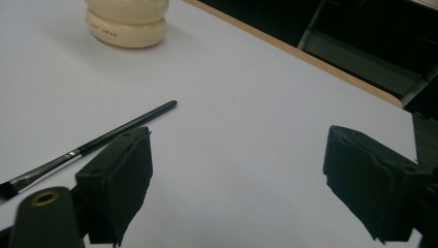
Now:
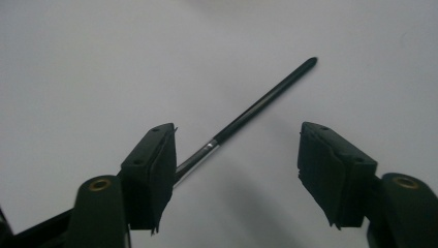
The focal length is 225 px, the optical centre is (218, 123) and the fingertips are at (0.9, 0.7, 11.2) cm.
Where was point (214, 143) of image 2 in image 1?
[77, 152]
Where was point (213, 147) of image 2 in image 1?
[75, 155]
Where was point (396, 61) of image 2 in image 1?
[230, 108]
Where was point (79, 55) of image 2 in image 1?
out of view
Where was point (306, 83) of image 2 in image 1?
[167, 116]
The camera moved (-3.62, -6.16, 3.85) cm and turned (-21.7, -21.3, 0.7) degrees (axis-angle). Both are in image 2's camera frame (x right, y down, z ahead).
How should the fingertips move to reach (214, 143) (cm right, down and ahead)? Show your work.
In image 1: (77, 152)
Lens distortion: small
Without the rotation = (77, 152) rotated by (21.7, 21.3, -0.7) degrees = (174, 67)
Disparity in y = 67 − 143 = -76 px
Pixels from centre = 67 − 123 = -56 px
Depth = (focal length × move down − pixels from centre × move ahead) ÷ disparity = (225 × (-6.16) − (-56) × 3.85) ÷ (-76) = (-1386 − (-215.6)) ÷ (-76) = -1170.4 ÷ (-76) = 15.4 cm
Right of the camera = (x − centre x) × depth ÷ focal length = (214 − 218) × 15.4 ÷ 225 = -0.3 cm
Down from the camera = (y − centre y) × depth ÷ focal length = (143 − 123) × 15.4 ÷ 225 = 1.4 cm
Offset = (right, down, depth) − fingertips = (-0.3, 1.4, 15.4) − (0.9, 0.7, 11.2) = (-1.2, 0.7, 4.2) cm
Would the fingertips close on that exact spot? no
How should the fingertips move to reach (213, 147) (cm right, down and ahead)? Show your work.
In image 1: (75, 155)
Lens distortion: small
Without the rotation = (75, 155) rotated by (21.7, 21.3, -0.7) degrees = (173, 70)
Disparity in y = 70 − 147 = -77 px
Pixels from centre = 70 − 123 = -53 px
Depth = (focal length × move down − pixels from centre × move ahead) ÷ disparity = (225 × (-6.16) − (-53) × 3.85) ÷ (-77) = (-1386 − (-204.05)) ÷ (-77) = -1181.95 ÷ (-77) = 15.4 cm
Right of the camera = (x − centre x) × depth ÷ focal length = (213 − 218) × 15.4 ÷ 225 = -0.3 cm
Down from the camera = (y − centre y) × depth ÷ focal length = (147 − 123) × 15.4 ÷ 225 = 1.6 cm
Offset = (right, down, depth) − fingertips = (-0.3, 1.6, 15.4) − (0.9, 0.7, 11.2) = (-1.2, 0.9, 4.2) cm
Would the fingertips close on that exact spot? no
